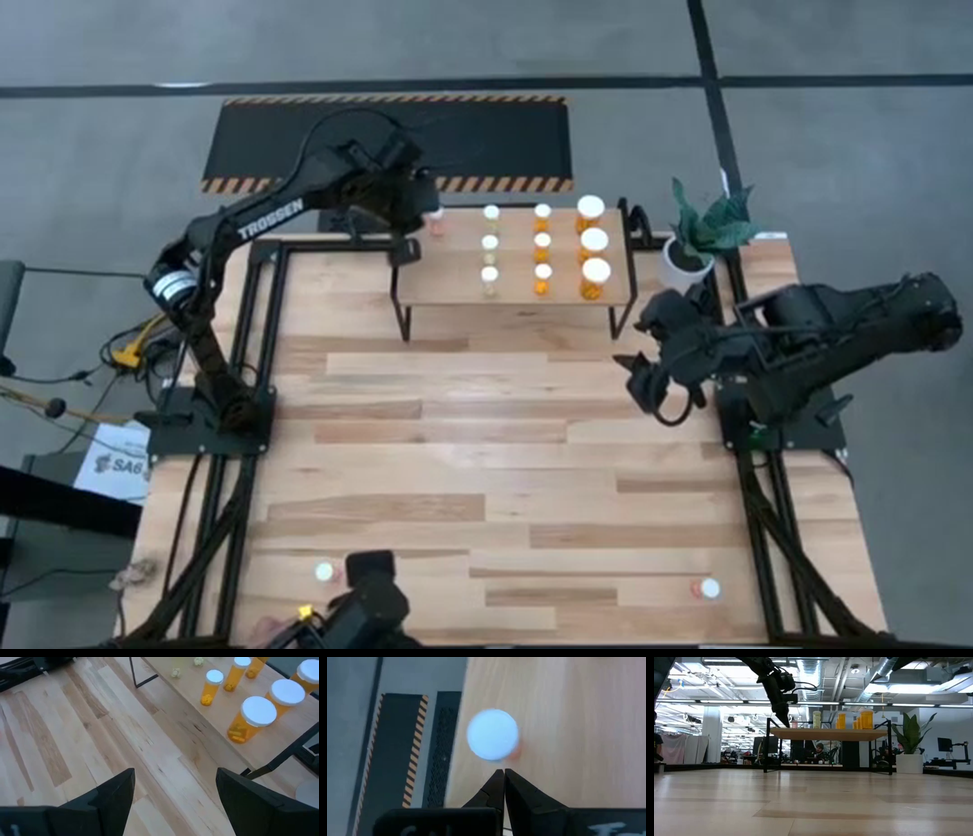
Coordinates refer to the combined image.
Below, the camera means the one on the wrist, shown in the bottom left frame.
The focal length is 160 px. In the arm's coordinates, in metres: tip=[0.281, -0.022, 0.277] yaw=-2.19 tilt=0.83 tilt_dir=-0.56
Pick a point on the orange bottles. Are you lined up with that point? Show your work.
Orange bottles: pixel (251, 718)
Going straight down, the gripper lands at: (174, 812)
Offset right in the picture ≈ 0.103 m
Offset up in the picture ≈ 0.094 m
Picture right, in the arm's axes = (cos(yaw), sin(yaw)) = (cos(-2.19), sin(-2.19)) = (-0.580, -0.814)
Picture up, in the arm's axes = (-sin(yaw), cos(yaw)) = (0.814, -0.580)
Move = offset right × picture right + offset up × picture up = 0.103 × (-0.580, -0.814) + 0.094 × (0.814, -0.580) = (0.017, -0.138) m
New position = tip + move = (0.281, -0.022) + (0.017, -0.138) = (0.298, -0.160) m
Length of the move = √(0.017² + (-0.138)²) = 0.139 m
Lined up (within 0.02 m)? 0.139 ≥ 0.02, so no
